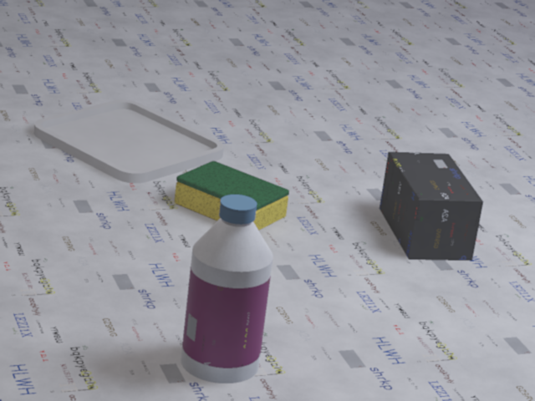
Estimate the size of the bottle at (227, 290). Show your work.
Actual span ≈ 16.1 cm
Edges: (216, 382), (240, 194)
Apparent span = √((240 - 216)² + (382 - 194)²) = 190 px
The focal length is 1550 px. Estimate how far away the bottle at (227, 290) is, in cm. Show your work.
Distance from the camera = focal length × actual span / apparent span = 1550 × 16.1 / 190 = 131.3 cm
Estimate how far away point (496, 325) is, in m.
1.456
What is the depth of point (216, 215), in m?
1.590
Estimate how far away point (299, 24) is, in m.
2.225
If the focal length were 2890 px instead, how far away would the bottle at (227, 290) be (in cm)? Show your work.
Distance from the camera = focal length × actual span / apparent span = 2890 × 16.1 / 190 = 244.9 cm
